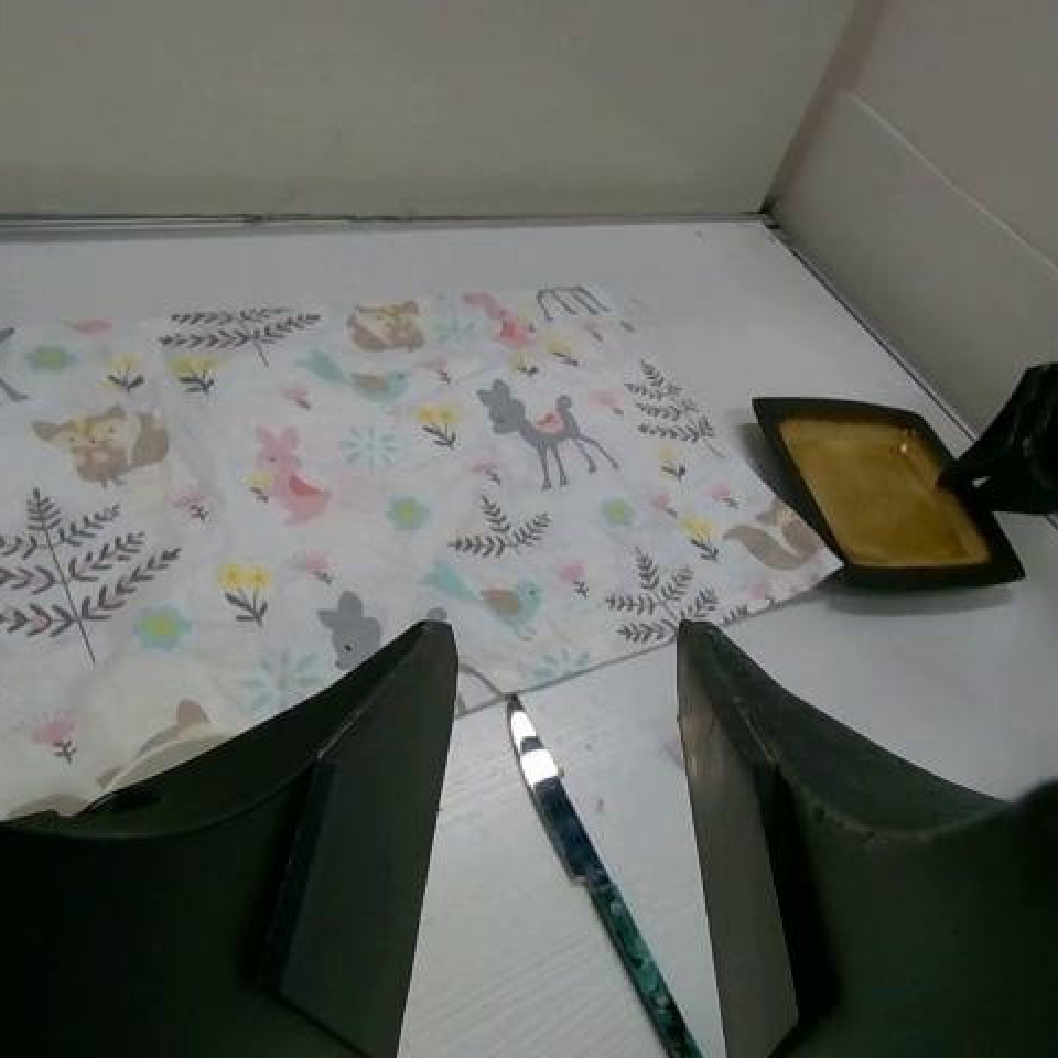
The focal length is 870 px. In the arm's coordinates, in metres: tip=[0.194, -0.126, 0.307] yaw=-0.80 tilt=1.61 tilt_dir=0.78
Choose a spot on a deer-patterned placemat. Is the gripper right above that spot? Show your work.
Deer-patterned placemat: pixel (159, 523)
Where the gripper would land: (357, 1022)
Error right in the picture ≈ -0.153 m
Error up in the picture ≈ 0.241 m
Picture right, in the arm's axes = (cos(yaw), sin(yaw)) = (cos(-0.80), sin(-0.80)) = (0.697, -0.717)
Picture up, in the arm's axes = (-sin(yaw), cos(yaw)) = (0.717, 0.697)
Move = error right * picture right + error up * picture up = -0.153 * (0.697, -0.717) + 0.241 * (0.717, 0.697) = (0.066, 0.278) m
Goal = tip + move = (0.194, -0.126) + (0.066, 0.278) = (0.260, 0.152) m
Length of the move = sqrt(0.066^2 + 0.278^2) = 0.286 m
Lined up (within 0.02 m)? 0.286 >= 0.02, so no
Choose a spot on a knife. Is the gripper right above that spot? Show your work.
Knife: pixel (560, 821)
Where the gripper would land: (357, 1022)
Error right in the picture ≈ 0.087 m
Error up in the picture ≈ 0.101 m
Picture right, in the arm's axes = (cos(yaw), sin(yaw)) = (cos(-0.80), sin(-0.80)) = (0.697, -0.717)
Picture up, in the arm's axes = (-sin(yaw), cos(yaw)) = (0.717, 0.697)
Move = error right * picture right + error up * picture up = 0.087 * (0.697, -0.717) + 0.101 * (0.717, 0.697) = (0.133, 0.008) m
Goal = tip + move = (0.194, -0.126) + (0.133, 0.008) = (0.327, -0.118) m
Length of the move = sqrt(0.133^2 + 0.008^2) = 0.133 m
Lined up (within 0.02 m)? 0.133 >= 0.02, so no
